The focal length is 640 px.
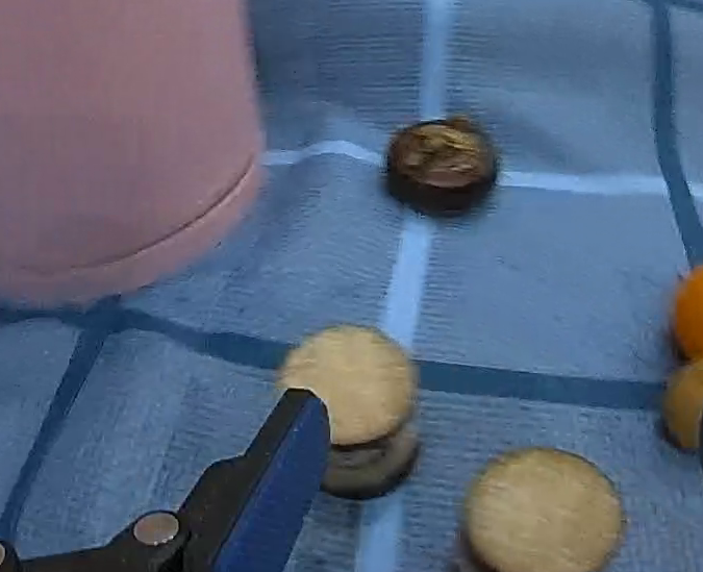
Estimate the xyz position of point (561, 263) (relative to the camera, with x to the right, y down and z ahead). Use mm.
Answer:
(74, -8, 218)

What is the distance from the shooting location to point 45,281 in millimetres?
212

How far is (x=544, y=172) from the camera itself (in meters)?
0.256

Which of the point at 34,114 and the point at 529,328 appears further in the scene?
the point at 529,328

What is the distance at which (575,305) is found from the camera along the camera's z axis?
203mm

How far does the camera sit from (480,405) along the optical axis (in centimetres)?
17.8

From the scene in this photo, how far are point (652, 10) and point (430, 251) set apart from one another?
0.543ft

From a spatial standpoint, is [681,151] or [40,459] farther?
[681,151]

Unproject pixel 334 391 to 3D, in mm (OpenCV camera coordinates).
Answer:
(-4, 25, 152)

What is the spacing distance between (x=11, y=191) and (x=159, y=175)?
2.06 inches

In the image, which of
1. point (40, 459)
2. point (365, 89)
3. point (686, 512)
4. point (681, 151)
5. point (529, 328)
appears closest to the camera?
point (686, 512)

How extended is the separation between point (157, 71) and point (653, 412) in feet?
0.599

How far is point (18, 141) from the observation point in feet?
0.583

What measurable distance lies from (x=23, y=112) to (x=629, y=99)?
0.803 ft

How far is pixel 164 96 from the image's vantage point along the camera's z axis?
7.63 inches

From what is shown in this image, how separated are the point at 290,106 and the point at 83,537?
8.26 inches

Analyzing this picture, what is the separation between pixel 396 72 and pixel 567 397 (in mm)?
170

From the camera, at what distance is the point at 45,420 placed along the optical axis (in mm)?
180

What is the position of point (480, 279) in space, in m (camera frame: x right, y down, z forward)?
(0.044, -0.002, 0.214)

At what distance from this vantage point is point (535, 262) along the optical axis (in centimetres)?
21.9

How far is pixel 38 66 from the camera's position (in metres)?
0.164

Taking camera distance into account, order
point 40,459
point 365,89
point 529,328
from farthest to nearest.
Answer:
point 365,89
point 529,328
point 40,459
